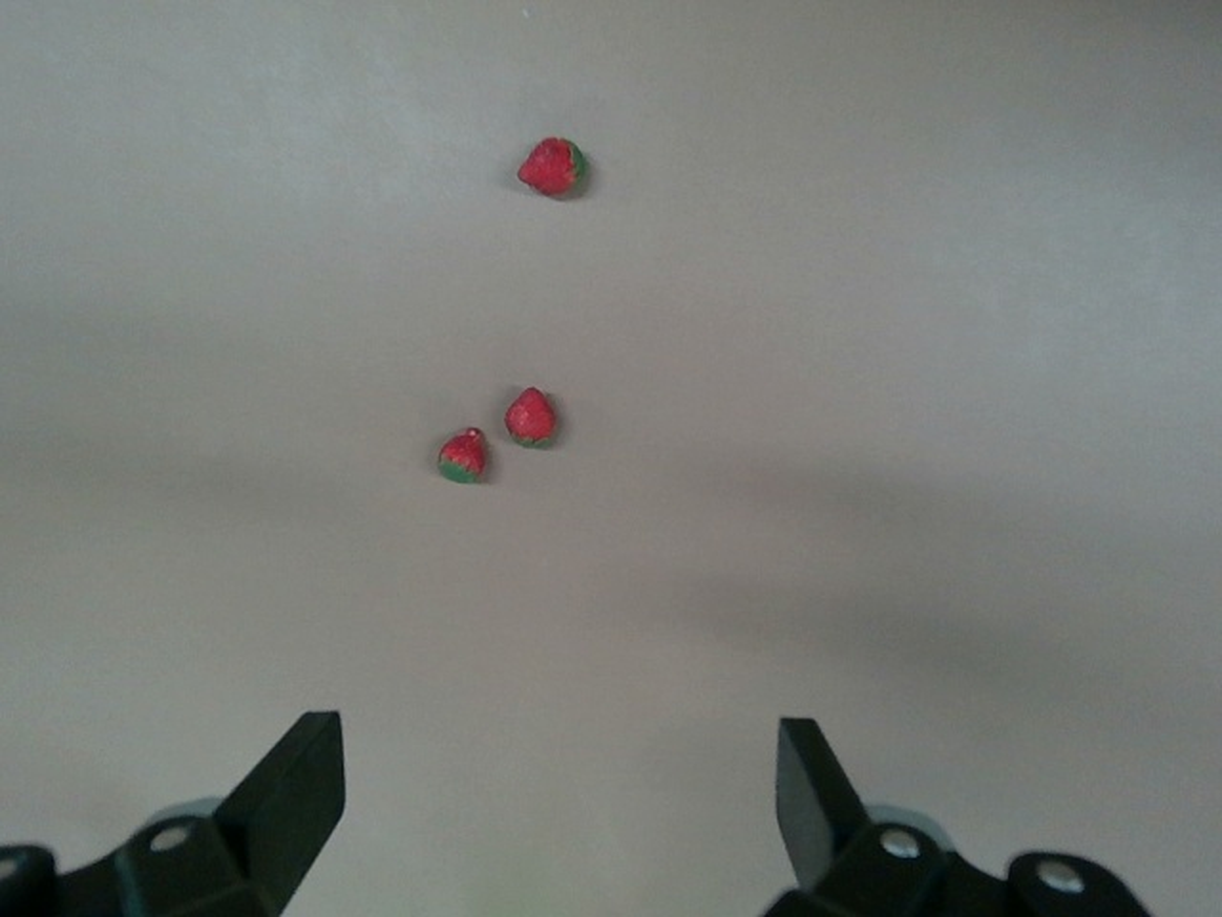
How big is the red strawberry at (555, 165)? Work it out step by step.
Real span ≈ 3.6 cm
Opposite edges: (533, 188), (576, 145)
Apparent span = √((576 - 533)² + (188 - 145)²) = 61 px
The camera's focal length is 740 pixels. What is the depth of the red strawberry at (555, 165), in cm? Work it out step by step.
Distance from the camera = focal length × real span / apparent span = 740 × 3.6 / 61 = 43.7 cm
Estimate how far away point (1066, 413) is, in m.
0.479
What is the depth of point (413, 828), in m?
0.578
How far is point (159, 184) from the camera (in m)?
0.465
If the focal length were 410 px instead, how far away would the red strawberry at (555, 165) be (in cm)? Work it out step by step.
Distance from the camera = focal length × real span / apparent span = 410 × 3.6 / 61 = 24.2 cm
